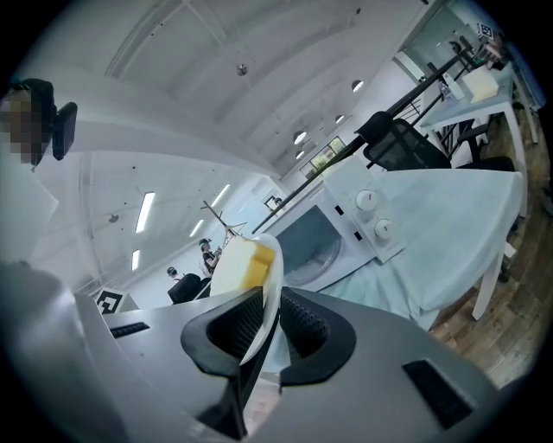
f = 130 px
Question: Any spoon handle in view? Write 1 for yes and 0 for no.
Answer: 0

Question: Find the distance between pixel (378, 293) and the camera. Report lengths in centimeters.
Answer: 20.7 centimetres

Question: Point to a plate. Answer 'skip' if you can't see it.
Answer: (272, 286)

